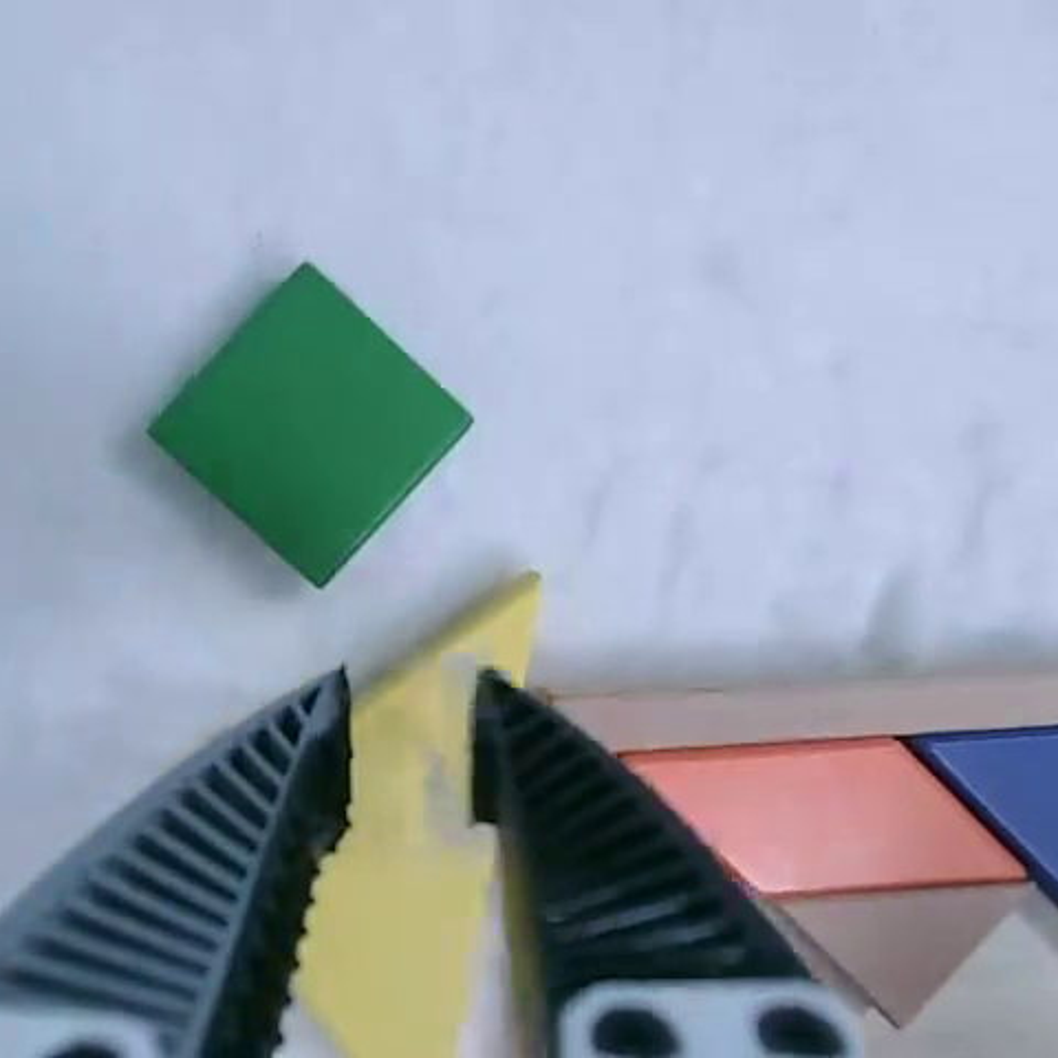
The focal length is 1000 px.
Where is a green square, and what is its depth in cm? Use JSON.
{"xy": [314, 419], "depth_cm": 14.6}
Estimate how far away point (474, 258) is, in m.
0.15
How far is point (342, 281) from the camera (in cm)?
15.4
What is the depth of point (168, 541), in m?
0.15
